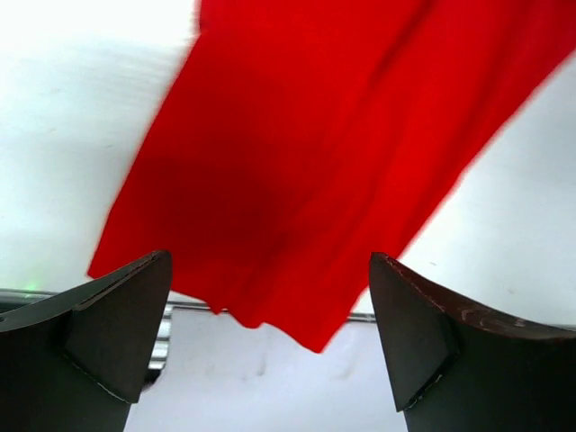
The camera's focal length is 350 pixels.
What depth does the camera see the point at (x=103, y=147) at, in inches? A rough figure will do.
About 9 inches
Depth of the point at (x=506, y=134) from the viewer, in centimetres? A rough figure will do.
About 26 centimetres
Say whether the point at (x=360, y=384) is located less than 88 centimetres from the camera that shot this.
Yes
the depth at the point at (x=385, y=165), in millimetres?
About 257 millimetres
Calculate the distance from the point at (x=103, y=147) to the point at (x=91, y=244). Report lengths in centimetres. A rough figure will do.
About 8 centimetres
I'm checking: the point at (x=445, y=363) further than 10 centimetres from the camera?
No
